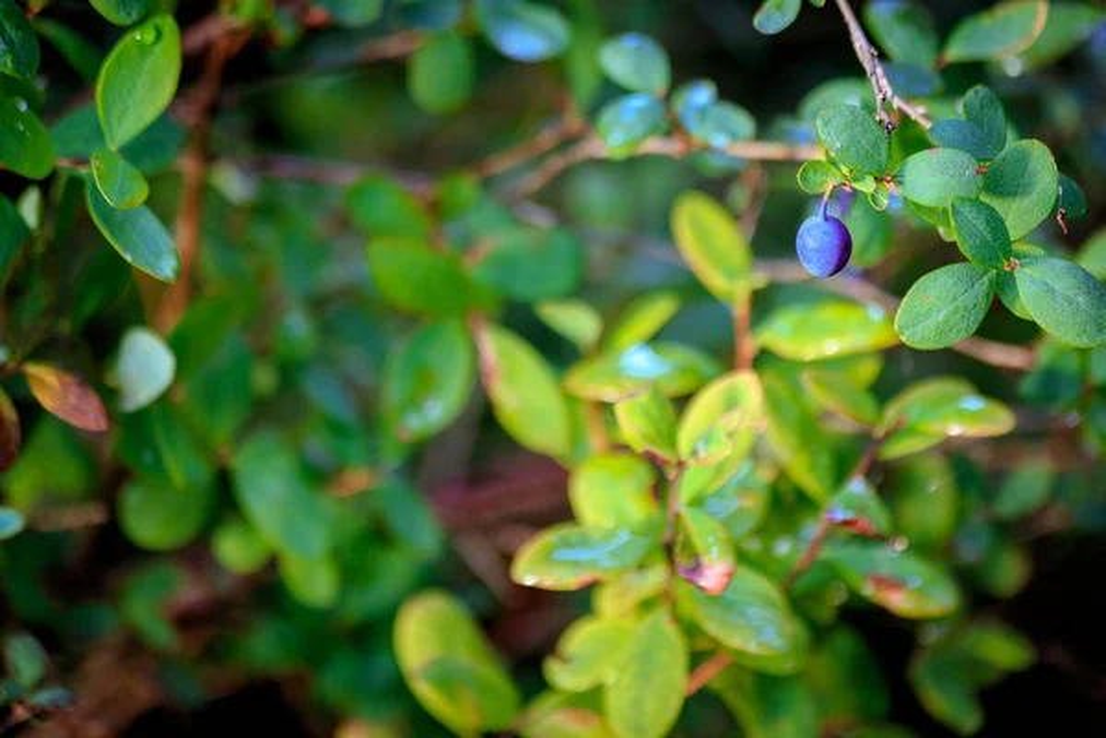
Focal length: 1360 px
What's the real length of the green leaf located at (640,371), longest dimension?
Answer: 0.025 m
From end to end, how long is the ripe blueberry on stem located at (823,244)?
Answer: 0.010 m
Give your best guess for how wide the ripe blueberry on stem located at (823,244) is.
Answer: 0.007 m
